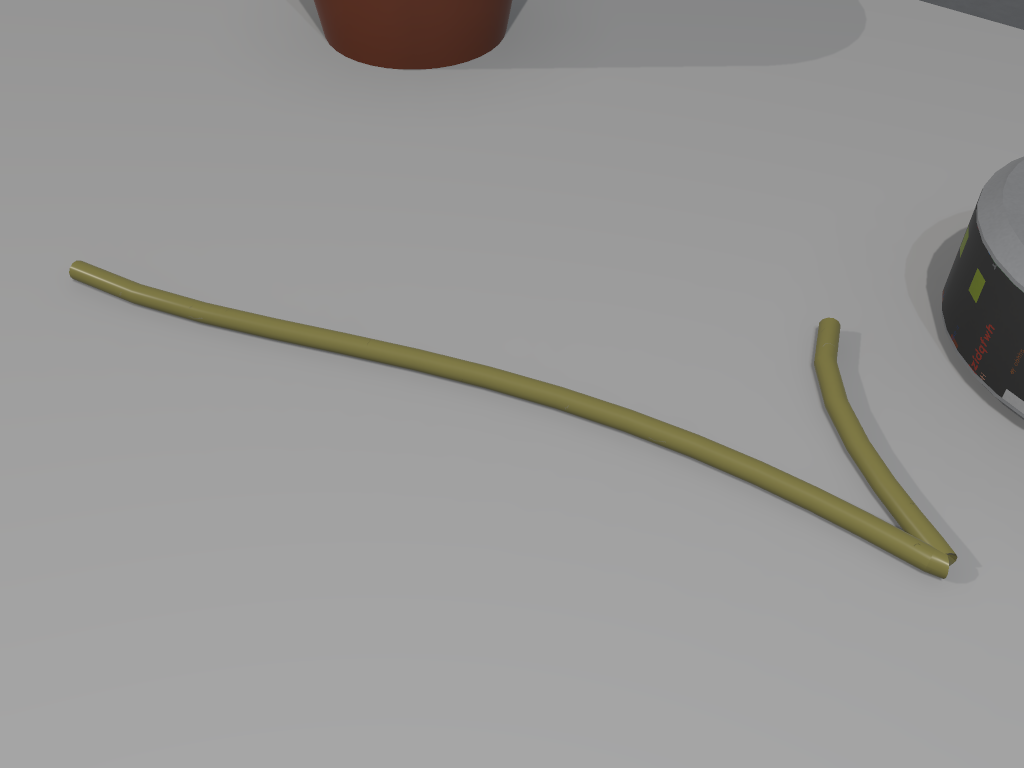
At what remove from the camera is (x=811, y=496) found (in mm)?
203

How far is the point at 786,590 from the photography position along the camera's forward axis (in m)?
0.19

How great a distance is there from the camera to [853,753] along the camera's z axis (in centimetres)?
16.9

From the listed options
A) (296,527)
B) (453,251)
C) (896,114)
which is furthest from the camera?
(896,114)

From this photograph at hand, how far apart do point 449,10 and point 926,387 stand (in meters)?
0.19

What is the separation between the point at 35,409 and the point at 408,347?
8.2 cm

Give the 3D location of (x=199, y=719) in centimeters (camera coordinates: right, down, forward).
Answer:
(-5.2, 5.6, 17.2)

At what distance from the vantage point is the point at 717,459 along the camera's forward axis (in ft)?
0.69

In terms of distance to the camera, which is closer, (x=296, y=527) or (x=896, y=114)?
(x=296, y=527)

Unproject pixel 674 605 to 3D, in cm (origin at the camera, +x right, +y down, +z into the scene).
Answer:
(3.0, 4.1, 18.9)

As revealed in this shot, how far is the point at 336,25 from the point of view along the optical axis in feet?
1.10

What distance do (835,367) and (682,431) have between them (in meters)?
0.04

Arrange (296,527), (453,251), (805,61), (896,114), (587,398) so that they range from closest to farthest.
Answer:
1. (296,527)
2. (587,398)
3. (453,251)
4. (896,114)
5. (805,61)

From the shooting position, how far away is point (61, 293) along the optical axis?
252 millimetres

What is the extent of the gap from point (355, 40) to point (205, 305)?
0.441 feet

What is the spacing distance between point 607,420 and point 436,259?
7.3cm

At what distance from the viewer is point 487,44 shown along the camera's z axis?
1.134 ft

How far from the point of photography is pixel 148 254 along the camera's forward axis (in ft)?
0.87

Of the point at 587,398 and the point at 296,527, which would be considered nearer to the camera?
the point at 296,527

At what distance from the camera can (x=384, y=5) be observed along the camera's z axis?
1.052 feet

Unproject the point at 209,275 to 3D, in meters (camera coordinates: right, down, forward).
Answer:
(-0.076, -0.027, 0.258)

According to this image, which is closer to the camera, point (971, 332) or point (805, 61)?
point (971, 332)
